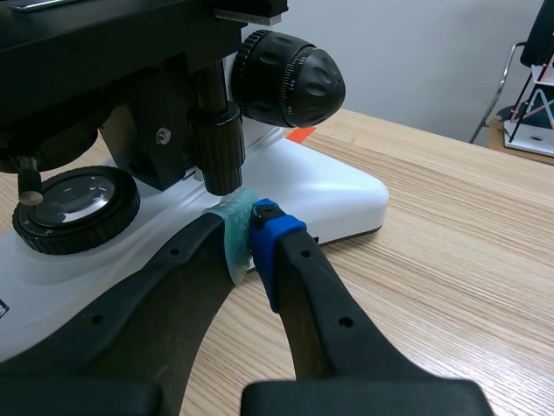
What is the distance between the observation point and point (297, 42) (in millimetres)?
198

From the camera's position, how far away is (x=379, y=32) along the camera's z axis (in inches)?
42.47

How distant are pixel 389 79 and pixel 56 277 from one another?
1205mm

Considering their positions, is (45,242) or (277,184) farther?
(277,184)

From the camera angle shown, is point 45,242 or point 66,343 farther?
point 45,242

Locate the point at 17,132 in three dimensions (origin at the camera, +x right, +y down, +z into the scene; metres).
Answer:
(-0.083, -0.024, 0.109)

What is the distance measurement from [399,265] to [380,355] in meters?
0.216

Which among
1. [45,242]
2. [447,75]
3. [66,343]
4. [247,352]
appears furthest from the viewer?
[447,75]

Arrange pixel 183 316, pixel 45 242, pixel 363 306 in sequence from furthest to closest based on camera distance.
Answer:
1. pixel 363 306
2. pixel 45 242
3. pixel 183 316

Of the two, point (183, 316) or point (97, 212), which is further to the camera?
point (97, 212)

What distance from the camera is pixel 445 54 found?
3.508 ft

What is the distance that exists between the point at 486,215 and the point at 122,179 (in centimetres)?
29.7

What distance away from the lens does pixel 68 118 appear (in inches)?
4.70

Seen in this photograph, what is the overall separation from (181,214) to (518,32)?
1.208 meters

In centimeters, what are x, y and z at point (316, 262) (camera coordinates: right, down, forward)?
(1.0, 1.4, 8.9)

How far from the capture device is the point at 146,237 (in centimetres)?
19.7

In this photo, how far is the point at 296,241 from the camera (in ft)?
0.328

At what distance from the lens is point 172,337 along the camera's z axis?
86 millimetres

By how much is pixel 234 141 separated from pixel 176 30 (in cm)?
6.1

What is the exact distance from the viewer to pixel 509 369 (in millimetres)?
203

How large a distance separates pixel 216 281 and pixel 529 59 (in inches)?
43.33

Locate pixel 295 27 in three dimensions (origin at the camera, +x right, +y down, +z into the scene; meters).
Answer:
(0.062, -0.611, 1.148)

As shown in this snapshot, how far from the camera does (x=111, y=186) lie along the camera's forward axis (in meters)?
0.203
